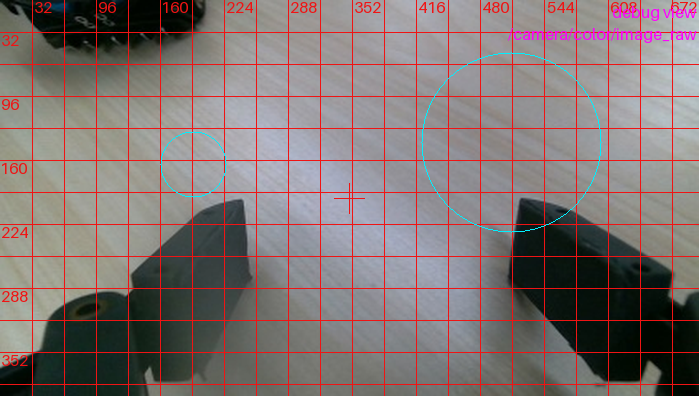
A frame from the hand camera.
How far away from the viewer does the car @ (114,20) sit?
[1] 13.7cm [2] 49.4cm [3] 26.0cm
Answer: 1
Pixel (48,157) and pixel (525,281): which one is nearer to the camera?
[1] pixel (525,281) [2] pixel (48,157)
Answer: 1
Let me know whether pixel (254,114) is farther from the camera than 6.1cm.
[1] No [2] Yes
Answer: 2
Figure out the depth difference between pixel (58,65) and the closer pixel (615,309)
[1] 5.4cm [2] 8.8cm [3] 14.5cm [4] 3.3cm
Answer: 2
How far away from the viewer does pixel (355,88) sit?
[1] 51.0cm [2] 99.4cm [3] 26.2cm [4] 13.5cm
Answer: 4
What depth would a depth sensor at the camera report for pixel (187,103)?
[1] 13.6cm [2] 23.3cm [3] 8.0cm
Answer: 1
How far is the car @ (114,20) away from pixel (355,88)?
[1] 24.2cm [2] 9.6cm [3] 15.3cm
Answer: 2
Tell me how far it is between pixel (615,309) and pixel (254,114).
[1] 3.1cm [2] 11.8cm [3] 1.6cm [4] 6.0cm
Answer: 2
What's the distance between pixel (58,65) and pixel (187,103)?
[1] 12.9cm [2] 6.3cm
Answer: 2
